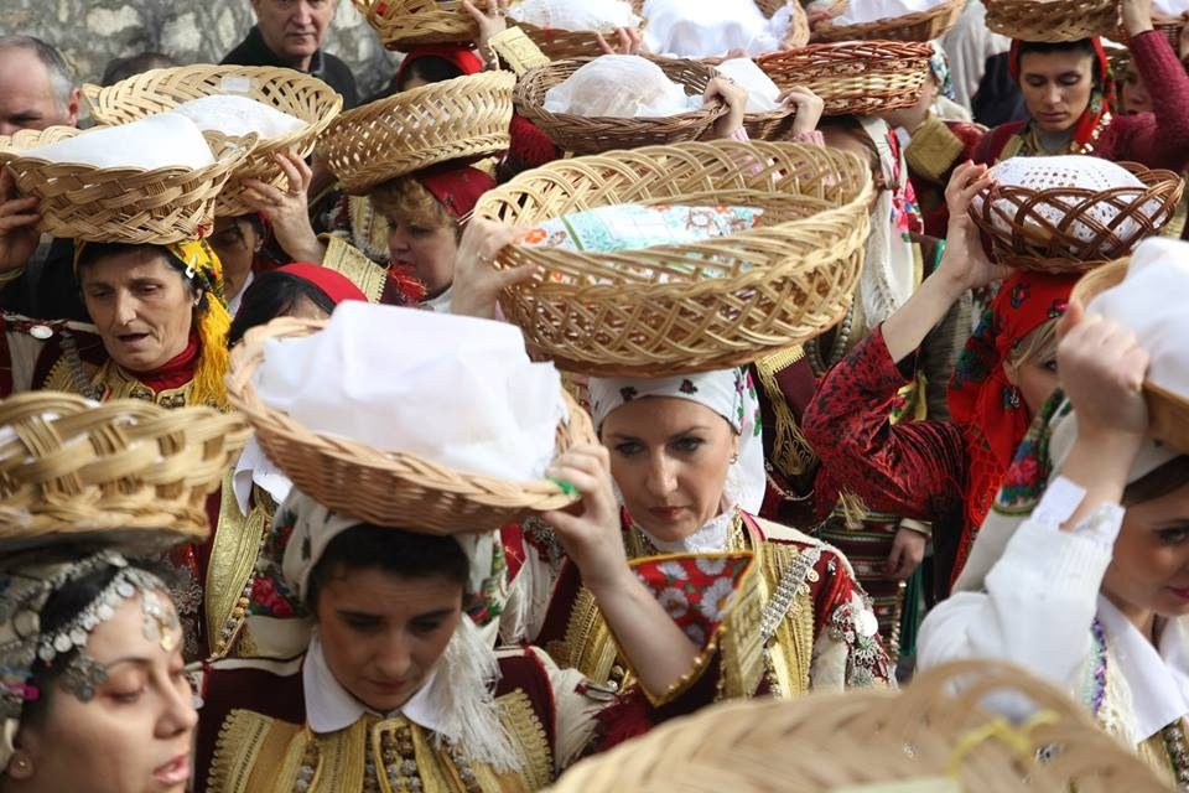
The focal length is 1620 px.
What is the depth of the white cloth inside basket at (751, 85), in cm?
489.1
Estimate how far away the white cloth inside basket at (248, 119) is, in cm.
459.8
